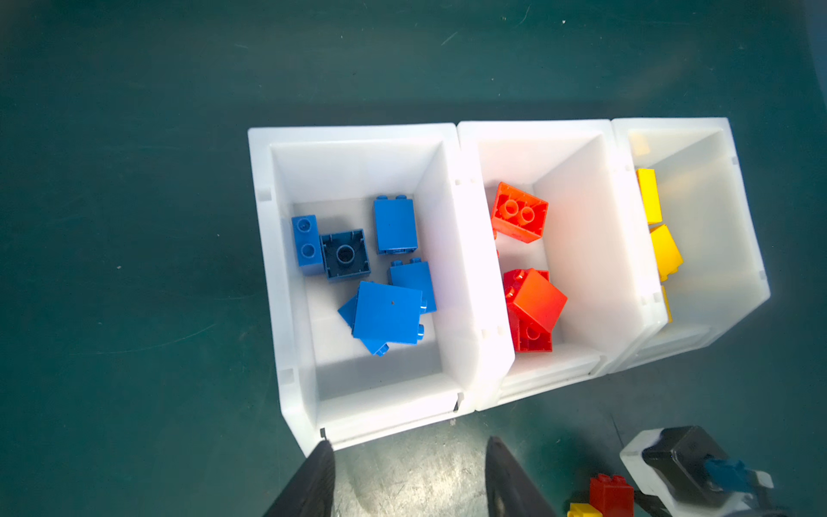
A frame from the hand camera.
Of the yellow brick at [653, 203] and the blue brick at [411, 275], which would the gripper's fingertips have to travel farther to reach?
A: the blue brick
B: the yellow brick
B
To bring the blue lego at [392, 210] to the yellow brick at [653, 203], is the motion to the right or to the left in the image?
A: left
B: right
B
Would the gripper fingertips undershoot the blue lego at [392, 210] given a forward move of 10 centimeters?
A: No
B: Yes
B
